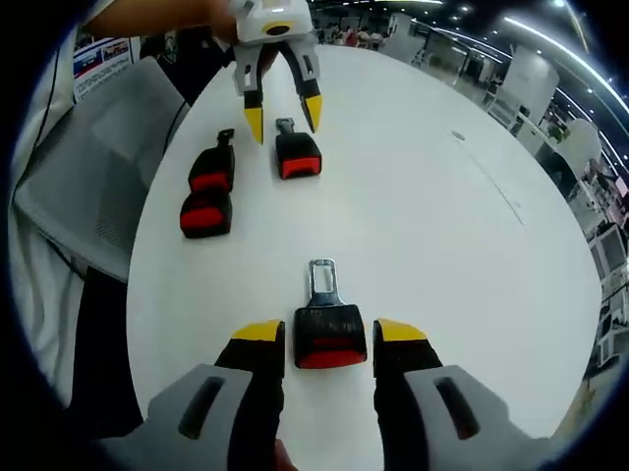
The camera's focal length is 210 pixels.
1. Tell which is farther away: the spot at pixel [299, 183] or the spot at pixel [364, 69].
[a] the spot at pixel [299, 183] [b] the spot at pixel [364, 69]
b
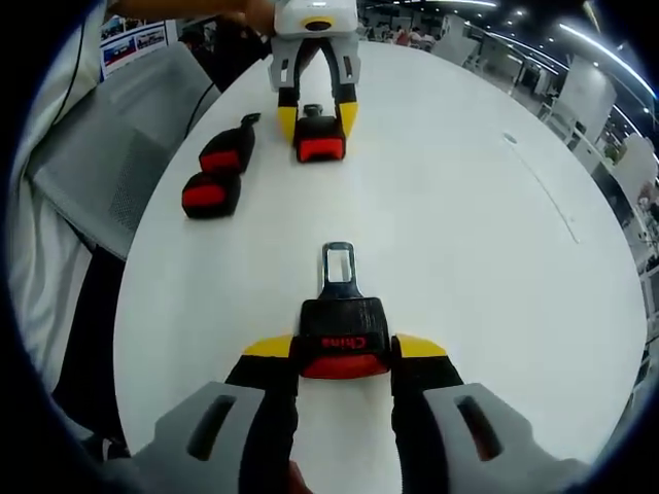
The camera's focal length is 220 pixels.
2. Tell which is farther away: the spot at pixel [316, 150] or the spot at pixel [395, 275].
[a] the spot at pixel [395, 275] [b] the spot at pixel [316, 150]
b
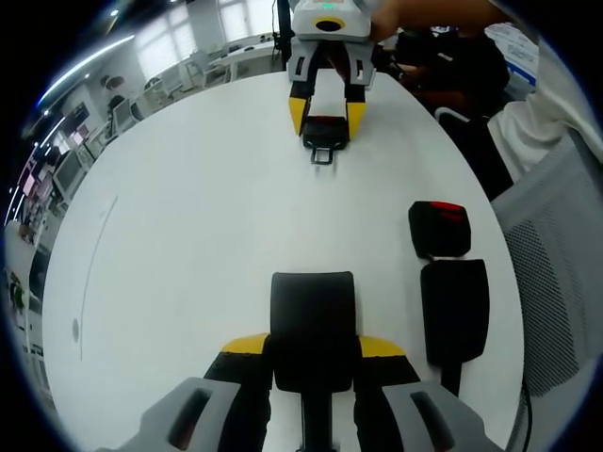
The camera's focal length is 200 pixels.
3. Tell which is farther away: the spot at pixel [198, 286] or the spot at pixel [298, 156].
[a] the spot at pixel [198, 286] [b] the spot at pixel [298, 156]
b
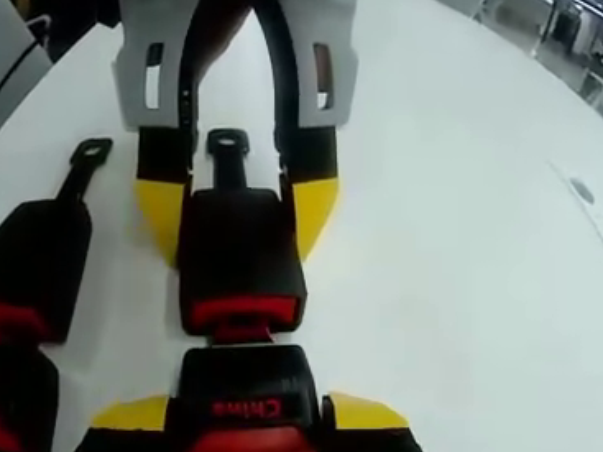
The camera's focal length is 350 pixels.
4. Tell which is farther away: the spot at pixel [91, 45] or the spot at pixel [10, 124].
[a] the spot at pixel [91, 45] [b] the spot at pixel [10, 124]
a
